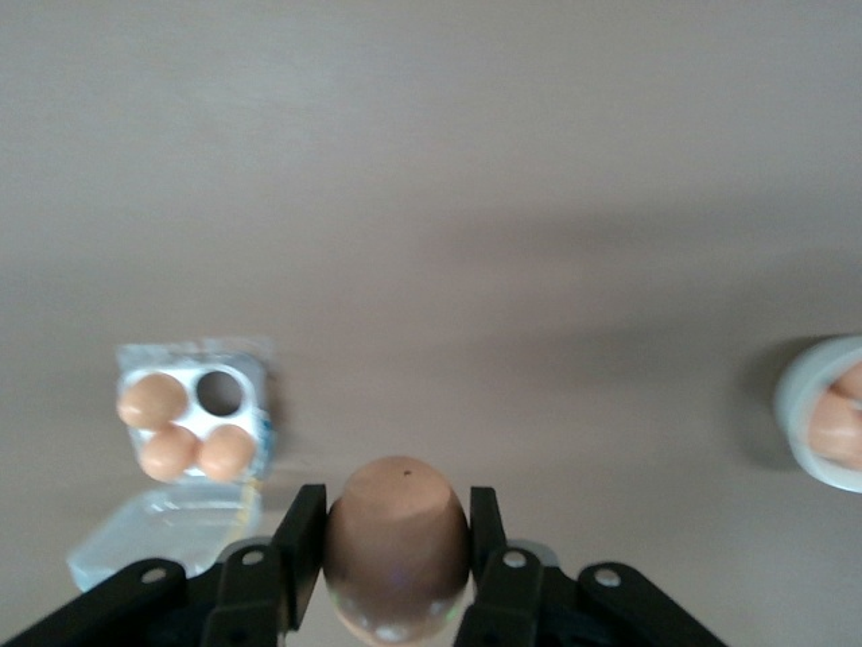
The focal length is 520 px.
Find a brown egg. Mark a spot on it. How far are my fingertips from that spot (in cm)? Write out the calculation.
Where the fingertips would meet: pixel (400, 515), depth ≈ 16.4 cm
Brown egg: pixel (154, 401), depth ≈ 38.4 cm
Ahead = object depth - fingertip depth = 38.4 - 16.4 = 22.0 cm
Right of the fingertips ≈ -19.7 cm
Down from the fingertips ≈ -0.4 cm
Total distance = √(ahead² + right² + down²) = √(22.0² + (-19.7)² + (-0.4)²) = 29.5 cm
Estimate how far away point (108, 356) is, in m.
0.430
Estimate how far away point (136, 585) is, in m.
0.104
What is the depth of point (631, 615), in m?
0.096
